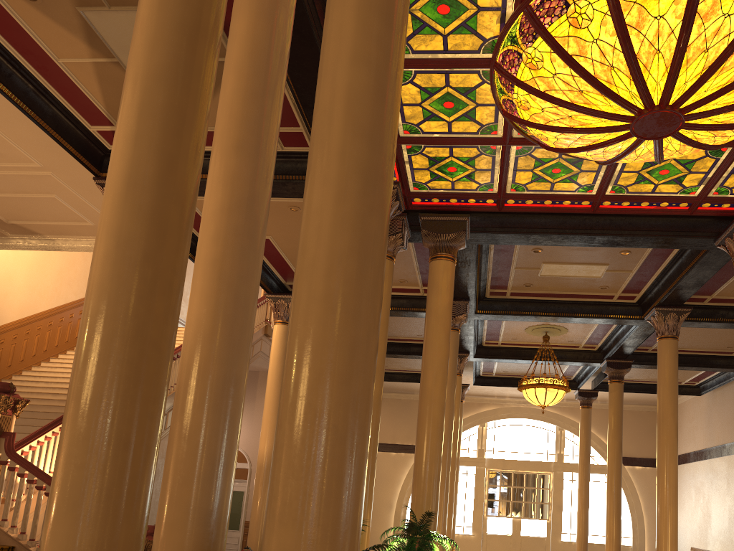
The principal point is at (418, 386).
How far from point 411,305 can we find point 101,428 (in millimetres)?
10391

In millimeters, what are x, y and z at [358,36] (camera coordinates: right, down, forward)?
(-244, -1375, 2448)

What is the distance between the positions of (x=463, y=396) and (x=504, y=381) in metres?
1.36

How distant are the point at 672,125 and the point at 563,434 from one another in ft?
61.7

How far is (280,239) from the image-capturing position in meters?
10.1

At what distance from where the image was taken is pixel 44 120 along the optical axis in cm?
676

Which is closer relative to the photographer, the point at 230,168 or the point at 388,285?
the point at 230,168

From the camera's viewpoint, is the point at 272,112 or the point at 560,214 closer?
the point at 272,112

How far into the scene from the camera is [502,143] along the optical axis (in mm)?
6903

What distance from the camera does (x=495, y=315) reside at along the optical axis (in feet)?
40.4

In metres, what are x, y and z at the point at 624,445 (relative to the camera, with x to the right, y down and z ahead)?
(7.89, 2.20, 23.49)

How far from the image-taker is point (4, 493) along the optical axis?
25.5ft

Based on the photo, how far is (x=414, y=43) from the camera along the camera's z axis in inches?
218

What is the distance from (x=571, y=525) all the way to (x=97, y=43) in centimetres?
2100

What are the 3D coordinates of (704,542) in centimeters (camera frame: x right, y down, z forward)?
(873, 467, 1868)

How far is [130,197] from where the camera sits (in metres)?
2.40

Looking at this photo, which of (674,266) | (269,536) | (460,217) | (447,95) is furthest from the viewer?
(674,266)

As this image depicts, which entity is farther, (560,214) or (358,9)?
(560,214)

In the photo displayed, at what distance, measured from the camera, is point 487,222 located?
862 centimetres

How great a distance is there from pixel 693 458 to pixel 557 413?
5183mm

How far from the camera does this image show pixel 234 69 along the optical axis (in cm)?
344

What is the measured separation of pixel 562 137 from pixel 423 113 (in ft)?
4.87

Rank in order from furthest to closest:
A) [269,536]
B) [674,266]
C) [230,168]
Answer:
1. [674,266]
2. [230,168]
3. [269,536]
